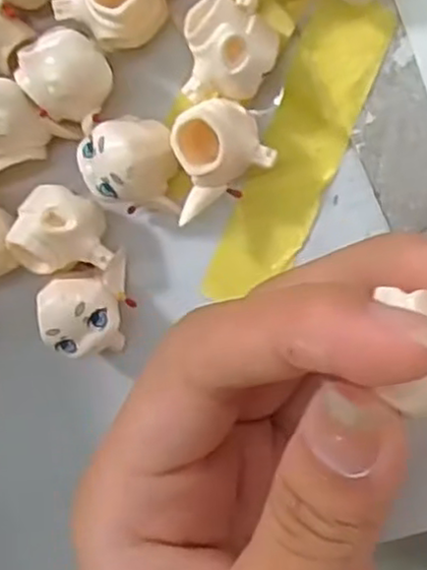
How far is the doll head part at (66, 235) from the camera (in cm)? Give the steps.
Opposite edges: (6, 233), (104, 233)
True size ≈ 2.3 cm
Size in the image = 104 - 6 = 98 px
Focal length ≈ 700 px
Distance = focal length · true size / size in the image = 700 · 2.3 / 98 = 16.4 cm
